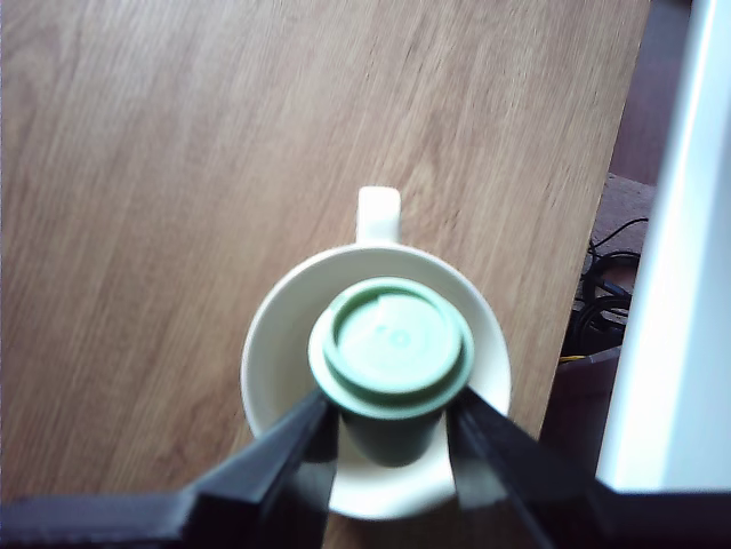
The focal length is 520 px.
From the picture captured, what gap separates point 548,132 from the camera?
0.872 feet

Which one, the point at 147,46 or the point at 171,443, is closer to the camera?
the point at 171,443

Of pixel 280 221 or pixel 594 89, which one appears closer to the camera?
pixel 280 221

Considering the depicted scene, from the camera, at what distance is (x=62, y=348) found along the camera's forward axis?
23.1cm

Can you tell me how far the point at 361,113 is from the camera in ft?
0.859

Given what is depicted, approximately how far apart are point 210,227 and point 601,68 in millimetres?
217

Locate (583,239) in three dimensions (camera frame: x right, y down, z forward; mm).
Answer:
(107, -17, 255)

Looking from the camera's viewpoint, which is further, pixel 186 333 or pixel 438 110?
pixel 438 110

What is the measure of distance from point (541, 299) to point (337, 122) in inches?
5.20

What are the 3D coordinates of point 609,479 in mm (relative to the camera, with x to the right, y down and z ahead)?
(114, 95, 243)

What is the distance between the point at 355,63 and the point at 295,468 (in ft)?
0.742

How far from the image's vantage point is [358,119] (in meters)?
0.261

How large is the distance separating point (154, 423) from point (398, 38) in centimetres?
22.2

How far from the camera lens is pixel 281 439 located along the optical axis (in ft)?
0.320

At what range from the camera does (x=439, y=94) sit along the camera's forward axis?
0.874 ft

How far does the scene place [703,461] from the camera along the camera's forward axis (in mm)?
235

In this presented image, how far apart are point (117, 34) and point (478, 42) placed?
0.184m

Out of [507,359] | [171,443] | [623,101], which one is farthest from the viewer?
[623,101]

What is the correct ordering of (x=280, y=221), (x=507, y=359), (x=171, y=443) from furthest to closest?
(x=280, y=221)
(x=171, y=443)
(x=507, y=359)

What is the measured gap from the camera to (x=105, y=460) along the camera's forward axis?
223 millimetres

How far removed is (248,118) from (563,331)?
18.4cm

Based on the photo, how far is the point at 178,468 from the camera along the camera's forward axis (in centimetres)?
22.4

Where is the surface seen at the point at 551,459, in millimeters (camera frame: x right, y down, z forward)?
(32, 31, 88)
